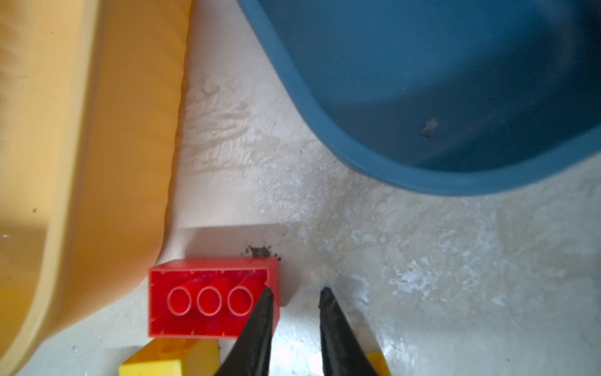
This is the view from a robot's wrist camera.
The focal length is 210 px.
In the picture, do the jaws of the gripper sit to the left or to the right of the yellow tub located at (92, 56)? right
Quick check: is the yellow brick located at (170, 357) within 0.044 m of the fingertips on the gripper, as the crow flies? no
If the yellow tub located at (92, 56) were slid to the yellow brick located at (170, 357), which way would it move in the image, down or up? down
